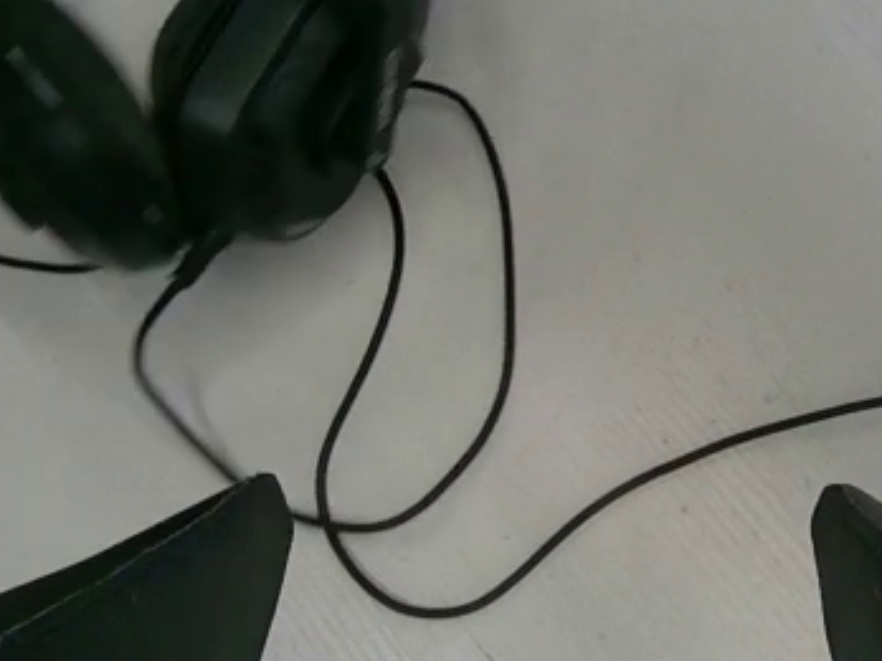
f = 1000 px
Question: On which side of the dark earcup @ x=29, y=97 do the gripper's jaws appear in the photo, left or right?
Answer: right

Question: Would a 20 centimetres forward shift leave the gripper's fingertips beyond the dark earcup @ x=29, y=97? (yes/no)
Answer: yes

